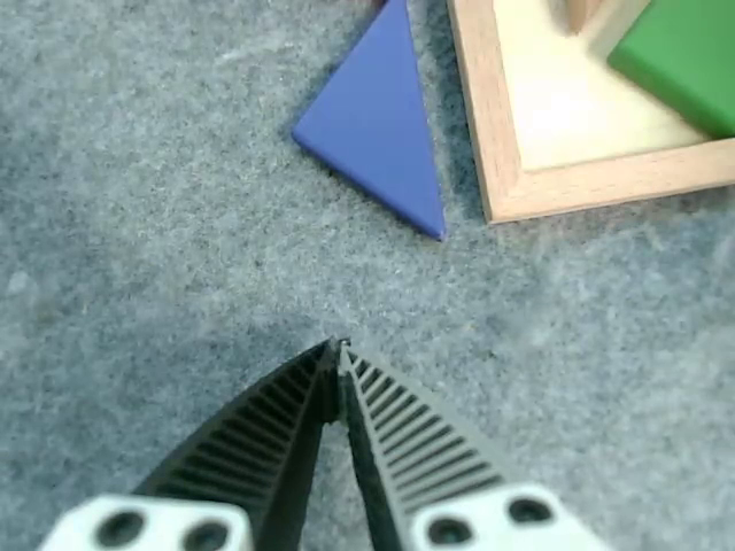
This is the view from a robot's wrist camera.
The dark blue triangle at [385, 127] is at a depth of 12.8 cm.
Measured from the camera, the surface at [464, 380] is 12.9 cm away.
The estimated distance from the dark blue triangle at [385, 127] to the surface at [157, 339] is 8.1 cm.
